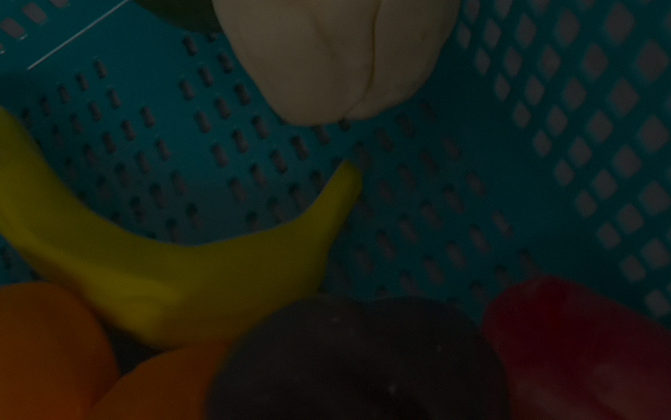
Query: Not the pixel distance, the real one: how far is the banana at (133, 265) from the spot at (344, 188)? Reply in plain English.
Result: The distance of the banana at (133, 265) from the spot at (344, 188) is about 2.7 inches.
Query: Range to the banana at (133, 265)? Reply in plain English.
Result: The camera sees the banana at (133, 265) at a depth of 6.9 inches.
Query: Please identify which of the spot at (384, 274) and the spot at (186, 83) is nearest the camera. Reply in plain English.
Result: Comparing how far the spot at (384, 274) and the spot at (186, 83) are from the camera, the nearer is the spot at (384, 274).
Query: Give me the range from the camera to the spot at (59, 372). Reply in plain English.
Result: The estimated depth of the spot at (59, 372) from the camera is 6.4 inches.
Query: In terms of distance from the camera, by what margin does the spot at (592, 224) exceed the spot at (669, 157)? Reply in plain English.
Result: Relative to the spot at (669, 157), the spot at (592, 224) is further back by 1.6 inches.
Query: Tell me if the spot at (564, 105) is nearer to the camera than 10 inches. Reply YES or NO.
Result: YES
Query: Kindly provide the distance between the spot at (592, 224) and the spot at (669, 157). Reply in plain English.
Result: The 3D distance between the spot at (592, 224) and the spot at (669, 157) comes to 1.7 inches.
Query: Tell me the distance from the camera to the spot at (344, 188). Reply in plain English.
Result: The spot at (344, 188) has a depth from the camera of 7.4 inches.
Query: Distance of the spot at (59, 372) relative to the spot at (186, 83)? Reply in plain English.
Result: In the real scene, the spot at (186, 83) and the spot at (59, 372) are separated by 4.3 inches, point to point.
